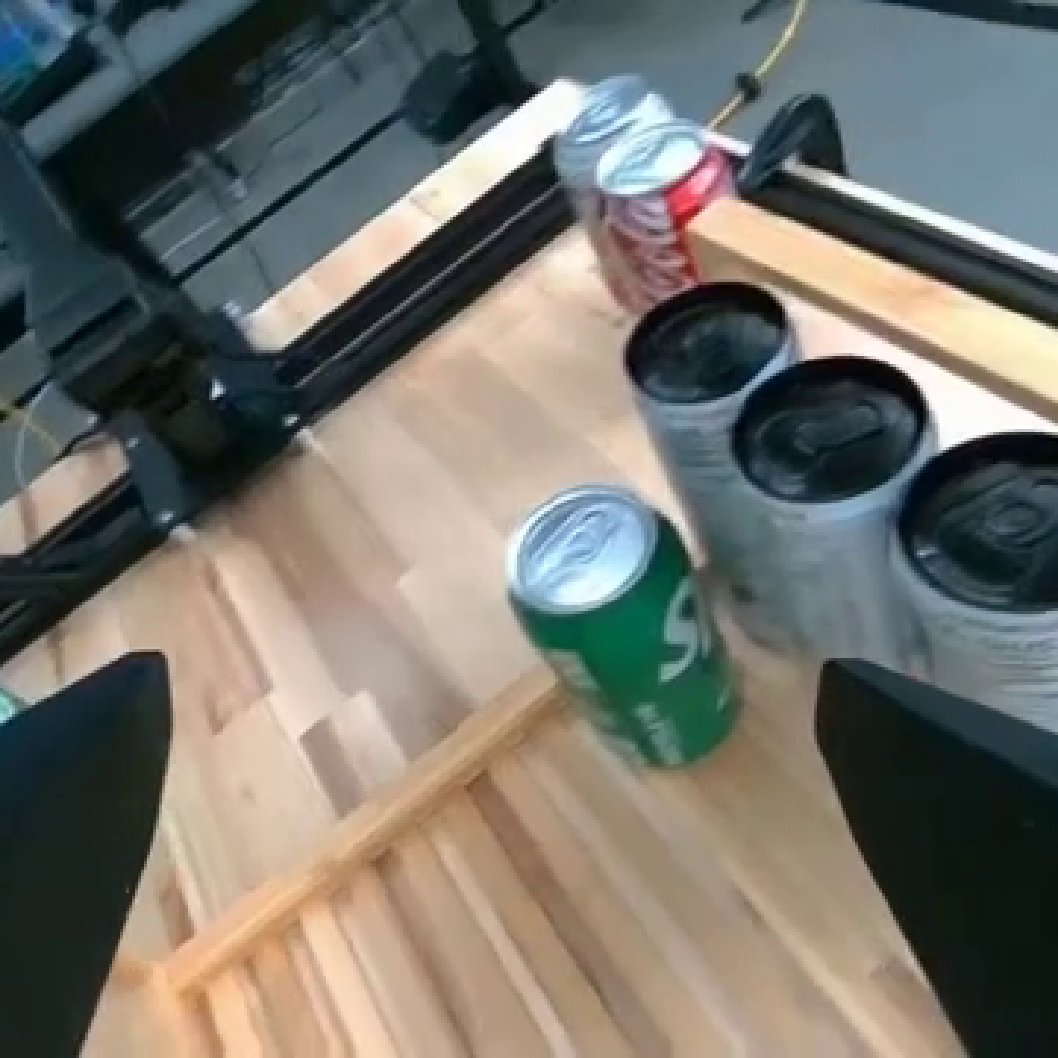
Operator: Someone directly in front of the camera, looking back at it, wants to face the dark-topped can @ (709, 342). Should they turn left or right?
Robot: left
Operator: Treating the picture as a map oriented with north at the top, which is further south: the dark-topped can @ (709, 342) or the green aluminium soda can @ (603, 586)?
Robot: the green aluminium soda can
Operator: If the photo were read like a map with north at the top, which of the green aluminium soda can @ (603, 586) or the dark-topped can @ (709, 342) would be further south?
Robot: the green aluminium soda can
